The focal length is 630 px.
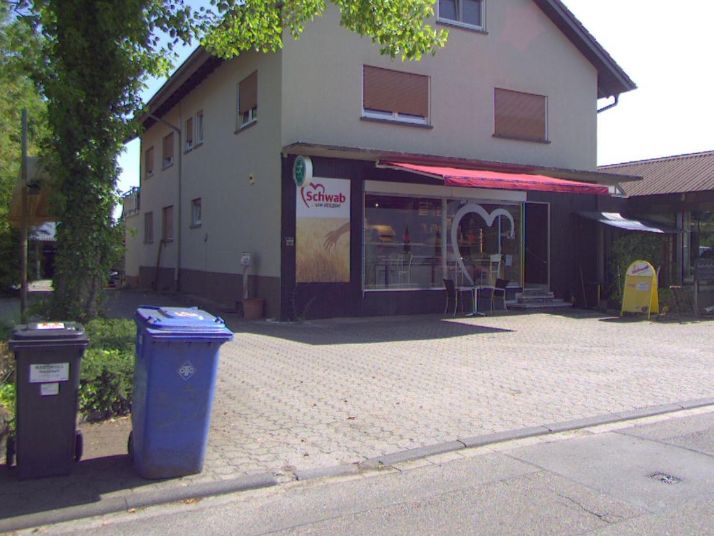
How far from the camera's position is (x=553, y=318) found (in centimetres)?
1425

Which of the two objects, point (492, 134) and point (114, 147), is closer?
point (114, 147)

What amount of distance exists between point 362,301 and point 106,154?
8346 millimetres

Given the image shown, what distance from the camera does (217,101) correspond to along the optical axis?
17306mm

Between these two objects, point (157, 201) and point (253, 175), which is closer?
point (253, 175)

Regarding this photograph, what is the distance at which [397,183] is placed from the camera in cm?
1491

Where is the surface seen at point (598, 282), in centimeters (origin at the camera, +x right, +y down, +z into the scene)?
(711, 41, 1871)

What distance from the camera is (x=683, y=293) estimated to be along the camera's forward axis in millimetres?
17206

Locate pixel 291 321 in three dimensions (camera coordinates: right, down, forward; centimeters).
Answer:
(-137, 105, 1295)

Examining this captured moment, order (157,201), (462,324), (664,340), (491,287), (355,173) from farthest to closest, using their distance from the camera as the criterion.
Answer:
(157,201) → (491,287) → (355,173) → (462,324) → (664,340)

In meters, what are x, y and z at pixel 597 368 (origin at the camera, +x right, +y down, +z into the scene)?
(3.26, 1.31, 8.65)

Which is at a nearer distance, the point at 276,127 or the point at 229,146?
the point at 276,127

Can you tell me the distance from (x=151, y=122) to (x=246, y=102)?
11.3m

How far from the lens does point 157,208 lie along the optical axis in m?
24.1

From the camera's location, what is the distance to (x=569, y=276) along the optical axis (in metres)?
18.1

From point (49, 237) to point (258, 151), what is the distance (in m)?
7.88

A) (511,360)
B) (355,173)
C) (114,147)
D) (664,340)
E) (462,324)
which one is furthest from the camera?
(355,173)

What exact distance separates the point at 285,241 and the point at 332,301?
5.78 ft

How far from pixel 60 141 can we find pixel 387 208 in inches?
580

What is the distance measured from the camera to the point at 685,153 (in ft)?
67.2

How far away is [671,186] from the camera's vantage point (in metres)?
18.1

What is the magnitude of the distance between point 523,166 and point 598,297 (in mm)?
4755

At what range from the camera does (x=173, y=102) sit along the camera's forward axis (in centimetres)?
2171
